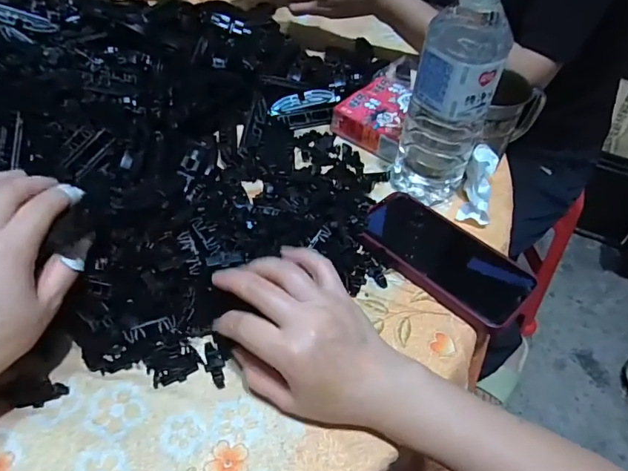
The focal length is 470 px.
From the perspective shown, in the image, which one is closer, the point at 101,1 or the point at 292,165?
the point at 292,165

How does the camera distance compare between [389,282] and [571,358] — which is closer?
[389,282]

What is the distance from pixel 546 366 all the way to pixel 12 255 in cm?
130.4

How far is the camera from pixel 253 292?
0.971ft

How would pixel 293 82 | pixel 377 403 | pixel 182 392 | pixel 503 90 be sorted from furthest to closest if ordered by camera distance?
pixel 293 82, pixel 503 90, pixel 182 392, pixel 377 403

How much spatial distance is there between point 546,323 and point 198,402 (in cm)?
125.8

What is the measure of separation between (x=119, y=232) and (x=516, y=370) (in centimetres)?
109.6

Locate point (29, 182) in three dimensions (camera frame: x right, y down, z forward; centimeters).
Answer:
(-18.0, -3.3, 30.8)

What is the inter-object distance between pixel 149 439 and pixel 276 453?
0.082 meters

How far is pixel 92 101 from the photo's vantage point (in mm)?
461

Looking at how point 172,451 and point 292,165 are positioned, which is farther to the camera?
point 292,165

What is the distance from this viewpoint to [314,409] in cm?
28.8

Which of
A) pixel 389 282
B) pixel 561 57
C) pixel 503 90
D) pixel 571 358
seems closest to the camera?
pixel 389 282

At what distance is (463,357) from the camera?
35.3 cm

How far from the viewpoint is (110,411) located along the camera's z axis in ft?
1.024

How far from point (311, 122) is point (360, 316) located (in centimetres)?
29.7

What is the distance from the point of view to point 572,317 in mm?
1364

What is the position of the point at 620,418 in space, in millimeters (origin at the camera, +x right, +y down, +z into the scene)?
(778, 464, 1147)

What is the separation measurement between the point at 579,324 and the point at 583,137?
710 millimetres

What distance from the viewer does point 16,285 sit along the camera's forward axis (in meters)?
0.271

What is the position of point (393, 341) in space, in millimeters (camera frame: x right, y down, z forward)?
(62, 82, 359)

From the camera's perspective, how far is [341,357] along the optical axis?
282 mm

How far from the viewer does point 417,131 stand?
1.461 feet
